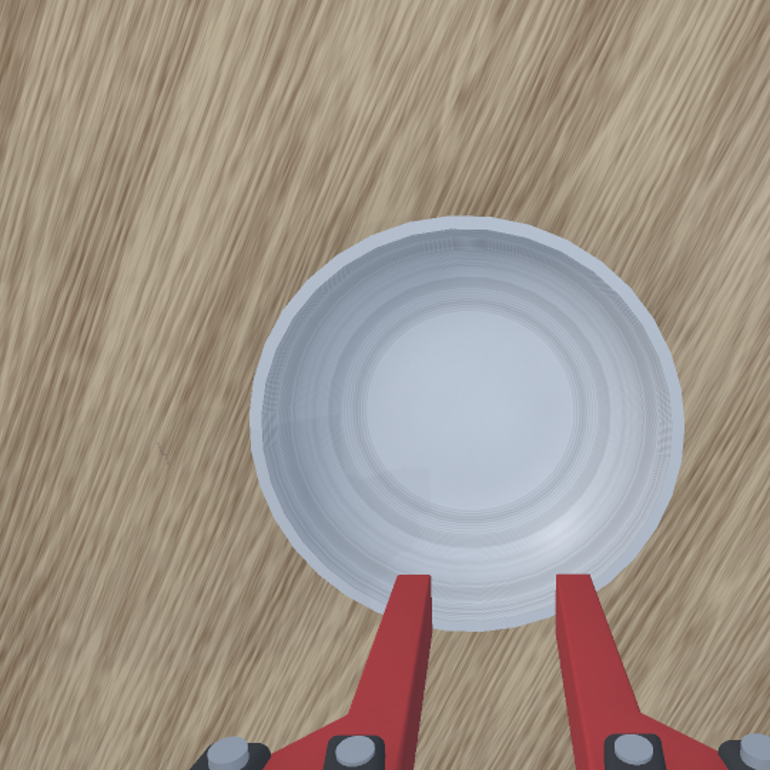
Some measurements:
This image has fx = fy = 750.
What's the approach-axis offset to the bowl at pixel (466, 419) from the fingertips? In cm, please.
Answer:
7.5
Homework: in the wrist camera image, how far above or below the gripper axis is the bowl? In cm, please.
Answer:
1.3 up
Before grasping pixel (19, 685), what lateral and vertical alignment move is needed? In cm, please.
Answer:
14.8 left and 7.5 down
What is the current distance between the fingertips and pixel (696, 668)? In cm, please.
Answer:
12.0
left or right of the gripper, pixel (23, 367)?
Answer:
left
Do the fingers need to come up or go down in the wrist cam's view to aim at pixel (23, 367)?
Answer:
up
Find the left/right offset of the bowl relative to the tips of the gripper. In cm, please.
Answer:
0.7 left
